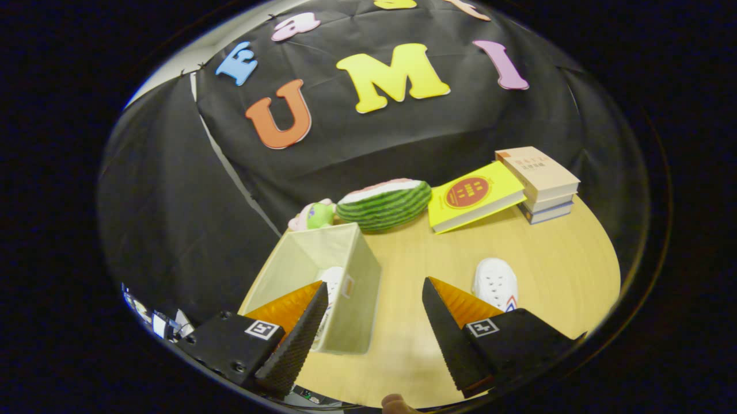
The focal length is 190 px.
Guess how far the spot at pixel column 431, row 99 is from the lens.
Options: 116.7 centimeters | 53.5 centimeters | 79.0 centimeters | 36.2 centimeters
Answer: 53.5 centimeters
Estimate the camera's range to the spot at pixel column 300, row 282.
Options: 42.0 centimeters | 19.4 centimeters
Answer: 42.0 centimeters
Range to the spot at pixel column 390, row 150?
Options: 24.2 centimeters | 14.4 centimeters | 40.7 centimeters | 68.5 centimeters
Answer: 68.5 centimeters
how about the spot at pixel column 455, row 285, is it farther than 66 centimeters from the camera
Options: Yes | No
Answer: No
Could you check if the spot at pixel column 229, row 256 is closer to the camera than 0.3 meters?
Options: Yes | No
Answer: No
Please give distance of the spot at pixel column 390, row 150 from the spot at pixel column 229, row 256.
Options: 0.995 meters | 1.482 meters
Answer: 0.995 meters
